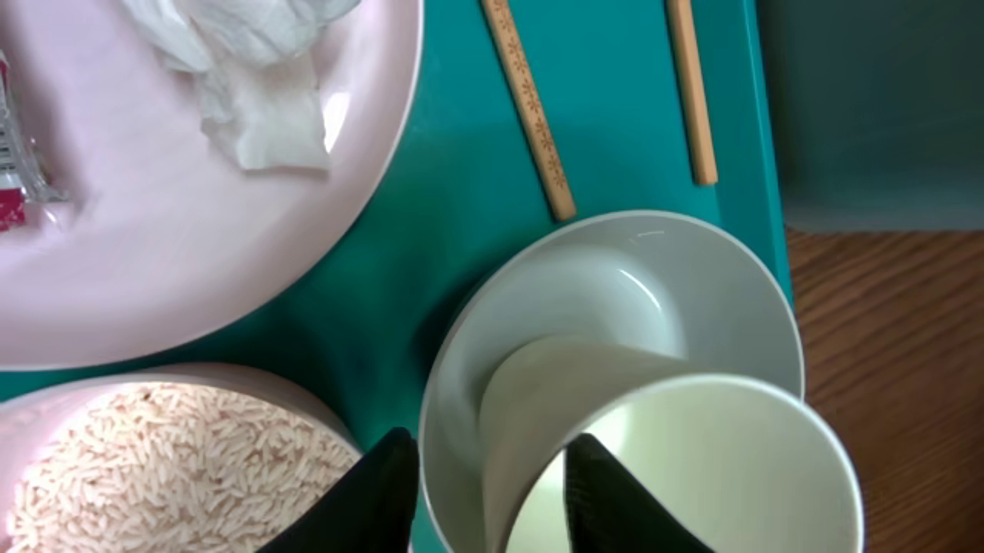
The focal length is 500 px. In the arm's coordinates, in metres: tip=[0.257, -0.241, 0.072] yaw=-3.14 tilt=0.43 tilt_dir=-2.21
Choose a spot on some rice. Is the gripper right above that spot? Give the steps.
Rice: pixel (182, 469)
Where the gripper would land: (443, 375)
Offset right in the picture: about -0.074 m
Offset up in the picture: about -0.030 m
Picture right, in the arm's axes = (cos(yaw), sin(yaw)) = (cos(-3.14), sin(-3.14)) = (-1.000, -0.002)
Picture up, in the arm's axes = (-sin(yaw), cos(yaw)) = (0.002, -1.000)
Move = offset right * picture right + offset up * picture up = -0.074 * (-1.000, -0.002) + (-0.030) * (0.002, -1.000) = (0.074, 0.030) m
New position = tip + move = (0.257, -0.241) + (0.074, 0.030) = (0.331, -0.211) m
Distance to move = sqrt(0.074^2 + 0.030^2) = 0.080 m
Lined up (within 0.02 m)? 0.080 >= 0.02, so no
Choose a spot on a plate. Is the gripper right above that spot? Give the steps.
Plate: pixel (186, 238)
Where the gripper would land: (443, 375)
Offset right in the picture: about -0.070 m
Offset up in the picture: about 0.038 m
Picture right, in the arm's axes = (cos(yaw), sin(yaw)) = (cos(-3.14), sin(-3.14)) = (-1.000, -0.002)
Picture up, in the arm's axes = (-sin(yaw), cos(yaw)) = (0.002, -1.000)
Move = offset right * picture right + offset up * picture up = -0.070 * (-1.000, -0.002) + 0.038 * (0.002, -1.000) = (0.070, -0.038) m
New position = tip + move = (0.257, -0.241) + (0.070, -0.038) = (0.327, -0.279) m
Distance to move = sqrt(0.070^2 + (-0.038)^2) = 0.080 m
Lined up (within 0.02 m)? 0.080 >= 0.02, so no
